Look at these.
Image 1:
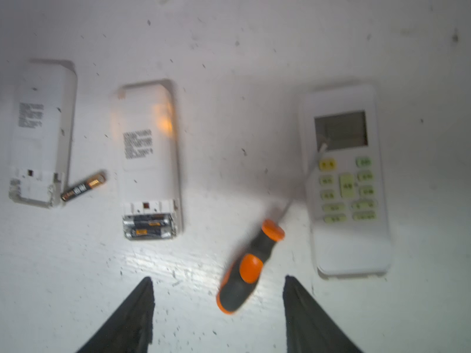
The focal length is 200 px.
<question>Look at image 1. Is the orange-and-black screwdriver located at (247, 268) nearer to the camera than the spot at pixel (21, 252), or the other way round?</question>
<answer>It's the orange-and-black screwdriver located at (247, 268).</answer>
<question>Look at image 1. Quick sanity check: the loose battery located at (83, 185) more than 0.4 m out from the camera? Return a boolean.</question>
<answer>false</answer>
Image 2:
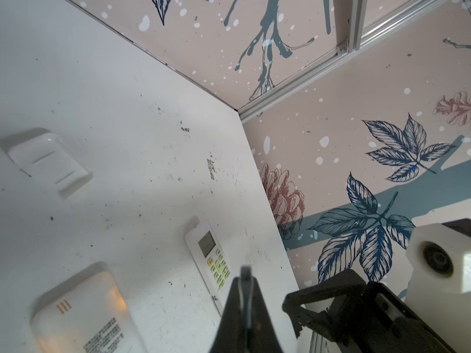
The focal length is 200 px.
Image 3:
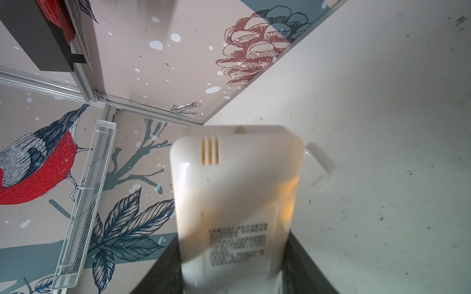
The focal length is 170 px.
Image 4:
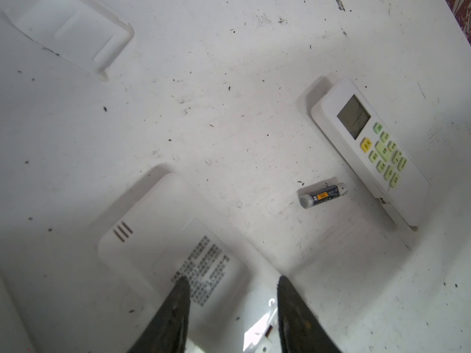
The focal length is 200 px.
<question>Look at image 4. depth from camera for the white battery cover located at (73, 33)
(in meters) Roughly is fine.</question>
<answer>Close to 0.11 m.</answer>
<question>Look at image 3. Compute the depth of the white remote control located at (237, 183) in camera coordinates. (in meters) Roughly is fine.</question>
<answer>Its depth is about 0.06 m.</answer>
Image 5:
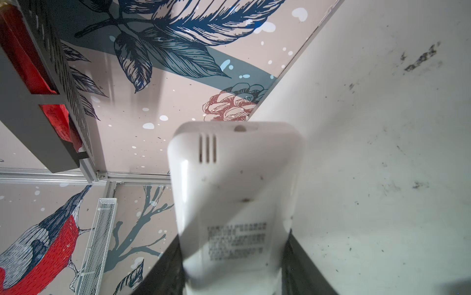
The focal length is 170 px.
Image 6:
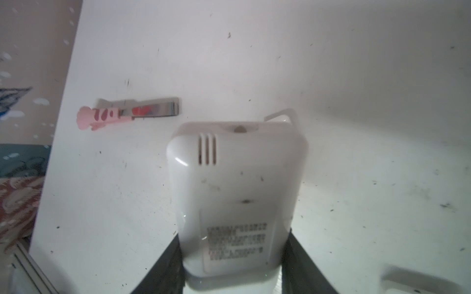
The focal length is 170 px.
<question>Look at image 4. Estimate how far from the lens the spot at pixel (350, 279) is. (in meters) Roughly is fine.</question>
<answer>0.16 m or so.</answer>
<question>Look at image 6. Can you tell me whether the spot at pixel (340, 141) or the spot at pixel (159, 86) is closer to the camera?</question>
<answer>The spot at pixel (340, 141) is in front.</answer>
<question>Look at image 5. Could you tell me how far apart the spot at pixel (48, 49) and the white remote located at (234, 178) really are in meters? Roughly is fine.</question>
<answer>0.25 m or so.</answer>
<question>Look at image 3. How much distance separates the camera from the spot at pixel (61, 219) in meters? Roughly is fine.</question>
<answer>Depth: 0.53 m.</answer>
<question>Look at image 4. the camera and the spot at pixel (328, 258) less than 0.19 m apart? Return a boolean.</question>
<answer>true</answer>
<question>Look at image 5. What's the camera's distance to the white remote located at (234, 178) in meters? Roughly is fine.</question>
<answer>The camera is 0.06 m from the white remote located at (234, 178).</answer>
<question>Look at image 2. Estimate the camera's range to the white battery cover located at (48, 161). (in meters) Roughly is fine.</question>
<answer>Looks like 0.19 m.</answer>
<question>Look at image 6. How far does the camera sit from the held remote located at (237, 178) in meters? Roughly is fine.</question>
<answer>That's 0.06 m.</answer>
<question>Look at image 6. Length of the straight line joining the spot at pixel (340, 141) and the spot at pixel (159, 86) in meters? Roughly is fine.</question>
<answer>~0.29 m</answer>
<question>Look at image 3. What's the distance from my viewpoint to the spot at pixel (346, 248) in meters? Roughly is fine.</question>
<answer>The depth is 0.20 m.</answer>
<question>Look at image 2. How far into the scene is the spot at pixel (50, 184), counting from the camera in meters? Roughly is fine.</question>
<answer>The camera is 0.19 m from the spot at pixel (50, 184).</answer>
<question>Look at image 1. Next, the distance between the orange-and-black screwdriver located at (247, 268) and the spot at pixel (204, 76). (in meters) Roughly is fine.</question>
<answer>Around 0.16 m, point to point.</answer>
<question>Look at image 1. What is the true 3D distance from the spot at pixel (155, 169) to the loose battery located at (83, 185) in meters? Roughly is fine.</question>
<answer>Around 0.08 m, point to point.</answer>
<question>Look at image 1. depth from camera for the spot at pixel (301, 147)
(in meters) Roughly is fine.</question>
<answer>Roughly 0.17 m.</answer>
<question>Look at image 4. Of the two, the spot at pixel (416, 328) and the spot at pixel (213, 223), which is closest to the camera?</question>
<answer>Closer: the spot at pixel (213, 223)</answer>
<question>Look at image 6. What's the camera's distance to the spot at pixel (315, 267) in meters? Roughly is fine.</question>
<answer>Looks like 0.07 m.</answer>
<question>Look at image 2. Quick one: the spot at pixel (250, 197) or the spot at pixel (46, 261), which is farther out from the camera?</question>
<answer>My answer is the spot at pixel (250, 197).</answer>
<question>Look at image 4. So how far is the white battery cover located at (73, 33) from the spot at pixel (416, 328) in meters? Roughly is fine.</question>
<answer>Just about 0.32 m.</answer>
